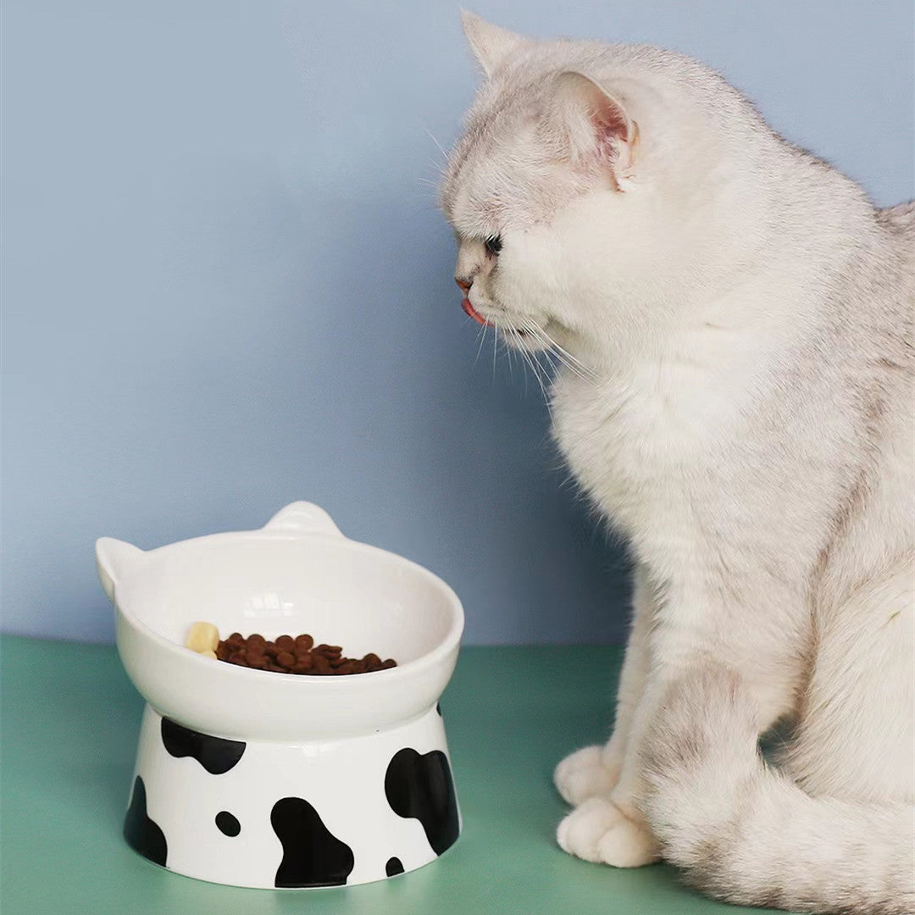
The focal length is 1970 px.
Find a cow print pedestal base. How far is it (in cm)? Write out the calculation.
Pixel: (291, 804)
Endpoints: (129, 804), (456, 804)
Span in the image = 456 - 129 = 327 px
Real span ≈ 12.5 cm
Depth = focal length × real span / span in the image = 1970 × 12.5 / 327 = 75.3 cm
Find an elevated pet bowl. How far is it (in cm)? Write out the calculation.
Pixel: (285, 730)
Endpoints: (217, 535), (357, 881)
Span in the image = √((357 - 217)² + (881 - 535)²) = 373 px
Real span ≈ 14.3 cm
Depth = focal length × real span / span in the image = 1970 × 14.3 / 373 = 75.5 cm
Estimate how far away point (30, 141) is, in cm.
96.5
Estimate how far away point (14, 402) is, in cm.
99.0
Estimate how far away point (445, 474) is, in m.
1.009
